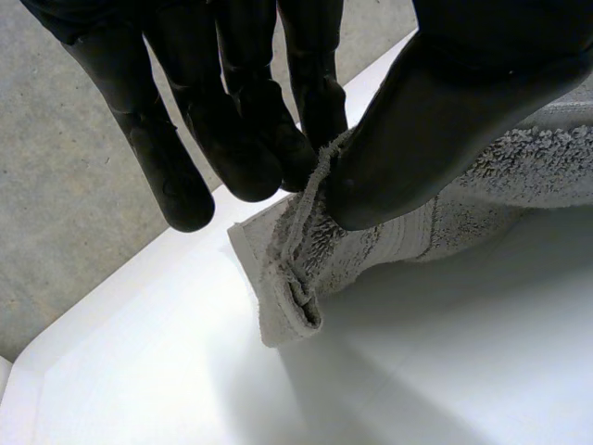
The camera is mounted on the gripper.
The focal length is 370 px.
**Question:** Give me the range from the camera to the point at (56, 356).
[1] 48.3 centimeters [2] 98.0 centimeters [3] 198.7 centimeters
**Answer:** 1

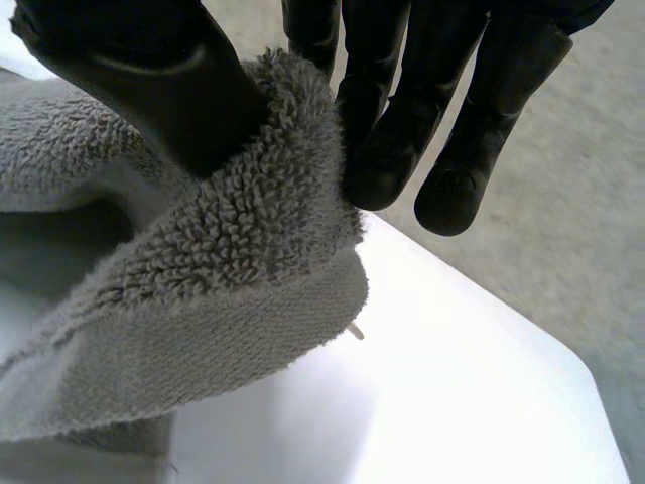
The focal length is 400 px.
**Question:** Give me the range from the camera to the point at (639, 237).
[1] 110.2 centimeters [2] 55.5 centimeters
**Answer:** 2

